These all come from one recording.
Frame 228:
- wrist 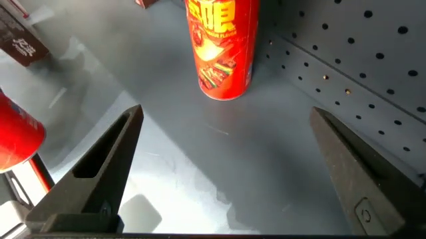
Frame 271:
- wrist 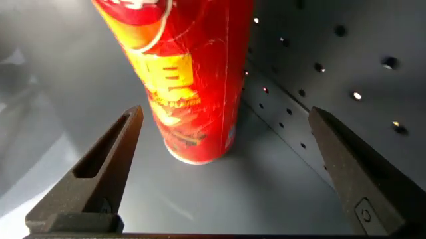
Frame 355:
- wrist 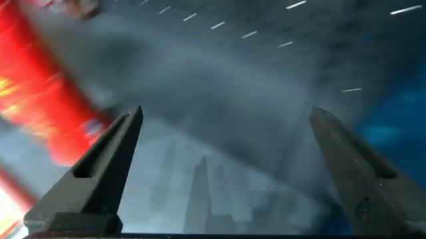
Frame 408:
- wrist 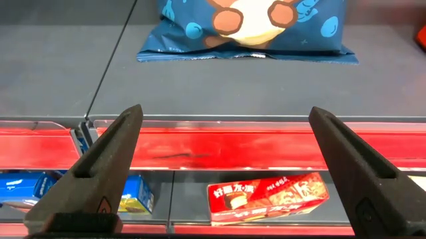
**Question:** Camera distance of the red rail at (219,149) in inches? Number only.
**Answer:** 7.0

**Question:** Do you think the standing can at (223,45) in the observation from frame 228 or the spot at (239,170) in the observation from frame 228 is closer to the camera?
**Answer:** standing can at (223,45) in the observation from frame 228

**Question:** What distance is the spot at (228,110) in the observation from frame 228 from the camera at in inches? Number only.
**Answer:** 10.7

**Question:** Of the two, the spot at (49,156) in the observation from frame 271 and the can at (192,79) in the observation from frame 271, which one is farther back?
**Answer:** spot at (49,156) in the observation from frame 271

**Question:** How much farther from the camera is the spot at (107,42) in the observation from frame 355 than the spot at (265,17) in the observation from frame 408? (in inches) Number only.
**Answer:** 8.5

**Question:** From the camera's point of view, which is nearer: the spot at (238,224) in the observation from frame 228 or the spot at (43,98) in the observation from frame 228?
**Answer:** spot at (238,224) in the observation from frame 228

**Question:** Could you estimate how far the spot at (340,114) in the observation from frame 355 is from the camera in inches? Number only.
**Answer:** 10.8

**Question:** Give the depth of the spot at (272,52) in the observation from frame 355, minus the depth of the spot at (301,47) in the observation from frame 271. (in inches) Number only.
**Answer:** 6.9

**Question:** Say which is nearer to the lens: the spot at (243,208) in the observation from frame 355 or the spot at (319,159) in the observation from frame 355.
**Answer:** spot at (243,208) in the observation from frame 355

